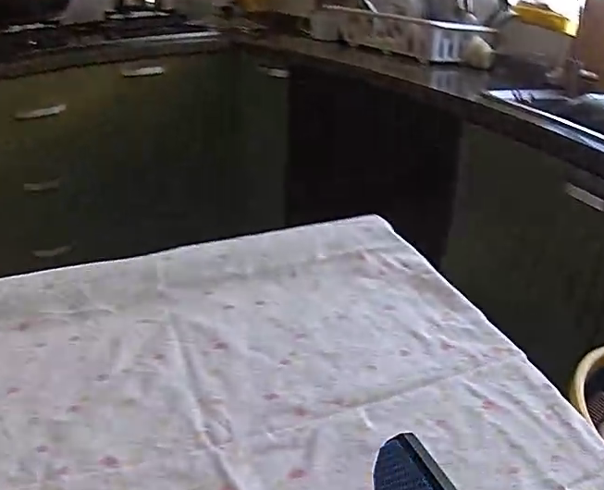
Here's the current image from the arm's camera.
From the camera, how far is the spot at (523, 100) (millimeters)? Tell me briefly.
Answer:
Around 1123 millimeters.
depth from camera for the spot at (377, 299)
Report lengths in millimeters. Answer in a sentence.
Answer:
It's 538 millimeters away.
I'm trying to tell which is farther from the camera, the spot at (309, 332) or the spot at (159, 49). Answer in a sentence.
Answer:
That would be the spot at (159, 49).
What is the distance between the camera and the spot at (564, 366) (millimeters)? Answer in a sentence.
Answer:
I'd estimate 990 millimeters.
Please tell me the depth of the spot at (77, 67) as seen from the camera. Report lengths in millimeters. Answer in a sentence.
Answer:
I'd say 1444 millimeters.
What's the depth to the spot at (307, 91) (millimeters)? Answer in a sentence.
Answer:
The spot at (307, 91) sits about 1480 millimeters away.
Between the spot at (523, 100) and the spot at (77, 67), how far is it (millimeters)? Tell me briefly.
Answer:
Straight line: 1147 millimeters.
